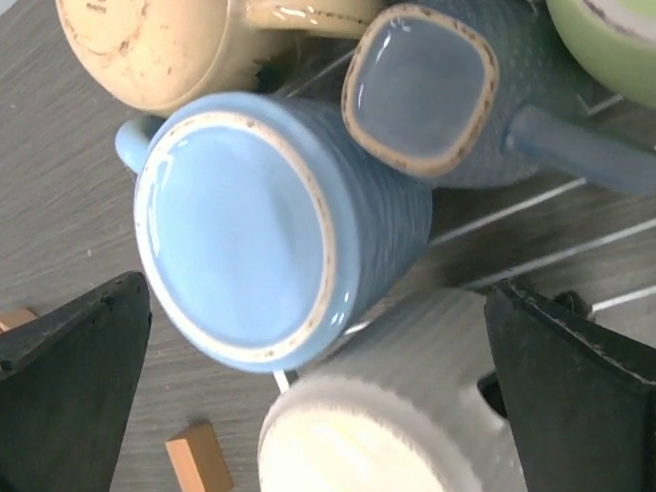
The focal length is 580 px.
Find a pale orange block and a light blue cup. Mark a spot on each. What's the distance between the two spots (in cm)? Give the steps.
Pale orange block: at (191, 447), depth ≈ 39.5 cm
Light blue cup: at (282, 223), depth ≈ 19.1 cm
Difference in the image plane ≈ 17.5 cm
Depth difference = 39.5 - 19.1 = 20.4 cm
Total distance = √(difference in the image plane² + depth difference²) = √(17.5² + 20.4²) = 26.9 cm
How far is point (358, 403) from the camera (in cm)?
17.3
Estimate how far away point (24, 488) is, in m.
0.087
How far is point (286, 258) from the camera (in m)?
0.193
